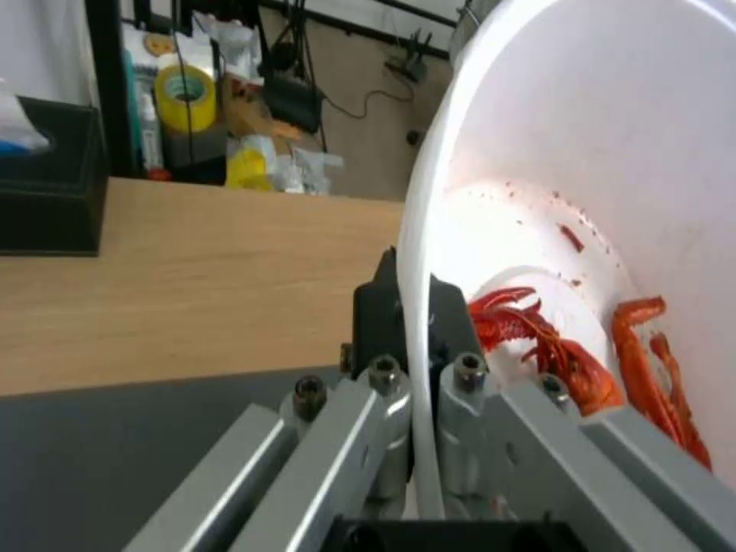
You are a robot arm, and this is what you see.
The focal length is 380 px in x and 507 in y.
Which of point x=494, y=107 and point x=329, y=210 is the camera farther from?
point x=329, y=210
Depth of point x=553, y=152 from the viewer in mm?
approx. 213 millimetres
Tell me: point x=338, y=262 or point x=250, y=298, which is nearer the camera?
point x=250, y=298
